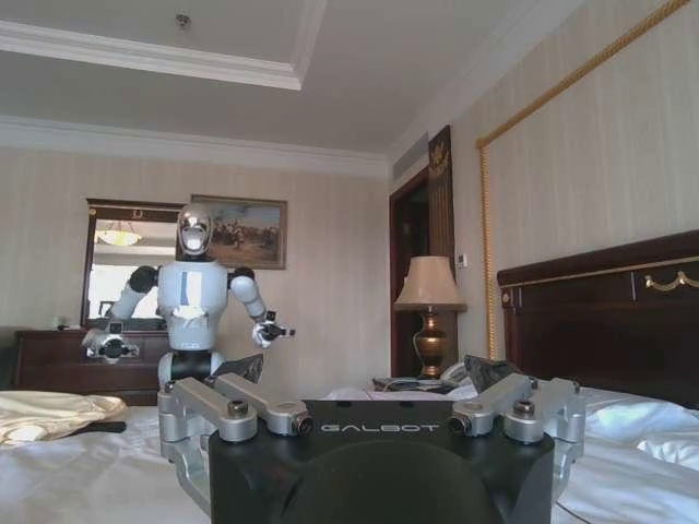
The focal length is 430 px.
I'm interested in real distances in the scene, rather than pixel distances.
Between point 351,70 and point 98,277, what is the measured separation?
2.410m

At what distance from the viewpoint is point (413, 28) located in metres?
2.320

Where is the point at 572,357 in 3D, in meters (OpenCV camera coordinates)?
(0.919, 0.374, 1.712)

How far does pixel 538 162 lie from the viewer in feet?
6.676

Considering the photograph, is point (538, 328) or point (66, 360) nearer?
point (538, 328)

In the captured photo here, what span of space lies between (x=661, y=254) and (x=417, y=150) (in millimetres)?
2269

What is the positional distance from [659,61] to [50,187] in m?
3.849

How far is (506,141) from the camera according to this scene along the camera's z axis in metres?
2.299

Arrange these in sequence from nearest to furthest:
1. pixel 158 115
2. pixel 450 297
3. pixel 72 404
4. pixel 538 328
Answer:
pixel 72 404, pixel 538 328, pixel 450 297, pixel 158 115

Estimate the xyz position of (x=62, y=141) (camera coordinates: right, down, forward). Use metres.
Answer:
(-2.240, -0.984, 3.379)

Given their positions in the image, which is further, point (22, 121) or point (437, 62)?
point (22, 121)

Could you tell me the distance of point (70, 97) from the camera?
298.5cm

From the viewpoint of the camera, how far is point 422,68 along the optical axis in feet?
8.785

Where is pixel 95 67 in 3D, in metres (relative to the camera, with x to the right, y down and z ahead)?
(-1.537, -1.224, 2.623)

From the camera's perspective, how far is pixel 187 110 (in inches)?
124.85

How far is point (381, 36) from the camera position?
7.804 feet

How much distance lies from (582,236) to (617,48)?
72.8cm

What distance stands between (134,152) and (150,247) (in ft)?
2.680

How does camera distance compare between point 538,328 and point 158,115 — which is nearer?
point 538,328

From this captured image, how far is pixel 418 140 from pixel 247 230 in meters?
1.595

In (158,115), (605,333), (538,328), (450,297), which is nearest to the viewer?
(605,333)

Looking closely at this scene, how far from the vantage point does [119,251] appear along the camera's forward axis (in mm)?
3334

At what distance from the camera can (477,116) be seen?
257.9 cm
